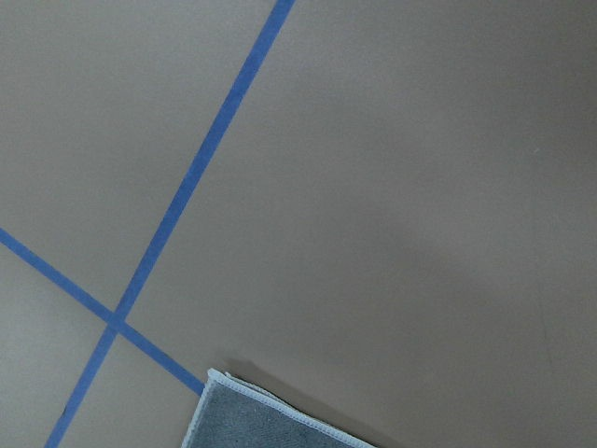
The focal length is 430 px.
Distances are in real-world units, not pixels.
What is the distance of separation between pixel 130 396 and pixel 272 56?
25.9 cm

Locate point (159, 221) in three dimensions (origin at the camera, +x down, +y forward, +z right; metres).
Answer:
(-0.001, 0.293, -0.095)

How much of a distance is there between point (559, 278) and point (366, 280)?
0.11 m

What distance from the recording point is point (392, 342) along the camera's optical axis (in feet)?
0.86

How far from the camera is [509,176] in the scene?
23.6cm

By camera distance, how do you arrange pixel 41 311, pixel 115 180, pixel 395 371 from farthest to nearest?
pixel 41 311
pixel 115 180
pixel 395 371

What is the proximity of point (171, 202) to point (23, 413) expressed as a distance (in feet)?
0.73

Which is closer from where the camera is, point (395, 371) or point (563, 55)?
point (563, 55)

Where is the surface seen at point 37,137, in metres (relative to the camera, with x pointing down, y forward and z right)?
(-0.061, 0.310, -0.189)

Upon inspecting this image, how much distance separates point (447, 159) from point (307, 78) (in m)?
0.09

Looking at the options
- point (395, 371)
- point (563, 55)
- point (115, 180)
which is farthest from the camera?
point (115, 180)

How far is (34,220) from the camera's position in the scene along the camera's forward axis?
320mm

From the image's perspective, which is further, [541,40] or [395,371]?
[395,371]

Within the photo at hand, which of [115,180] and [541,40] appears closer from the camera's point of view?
[541,40]

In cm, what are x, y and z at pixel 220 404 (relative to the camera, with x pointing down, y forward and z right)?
(12.3, 29.1, -5.3)

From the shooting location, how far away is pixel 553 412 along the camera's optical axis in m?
0.24

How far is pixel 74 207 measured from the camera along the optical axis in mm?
310

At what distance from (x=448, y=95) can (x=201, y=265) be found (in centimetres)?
18.6

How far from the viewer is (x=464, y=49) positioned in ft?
0.77

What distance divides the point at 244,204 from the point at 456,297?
5.52 inches

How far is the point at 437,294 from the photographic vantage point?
0.25m

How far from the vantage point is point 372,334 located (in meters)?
0.27

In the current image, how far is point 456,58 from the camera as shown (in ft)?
0.77
